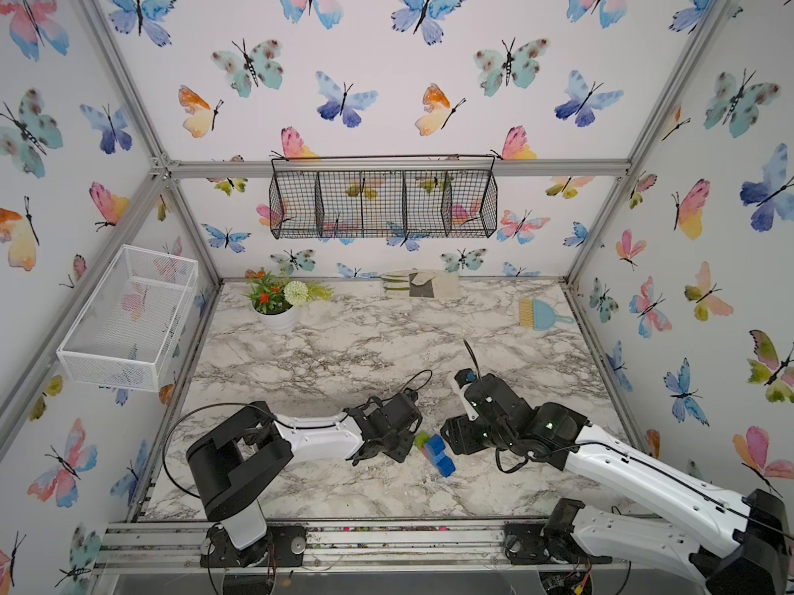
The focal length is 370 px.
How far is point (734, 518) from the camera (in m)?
0.414
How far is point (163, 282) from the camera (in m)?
0.830
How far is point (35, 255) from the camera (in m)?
0.641
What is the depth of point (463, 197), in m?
1.000
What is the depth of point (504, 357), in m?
1.051
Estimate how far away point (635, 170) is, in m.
0.943
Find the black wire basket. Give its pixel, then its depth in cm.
(335, 196), 99.2 cm
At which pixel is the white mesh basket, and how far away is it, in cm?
(136, 311), 89.4 cm
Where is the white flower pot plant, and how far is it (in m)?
(275, 300), 0.987 m
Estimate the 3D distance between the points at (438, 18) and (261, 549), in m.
1.047
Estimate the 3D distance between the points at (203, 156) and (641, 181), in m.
1.110
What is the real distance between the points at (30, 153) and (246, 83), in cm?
43.0
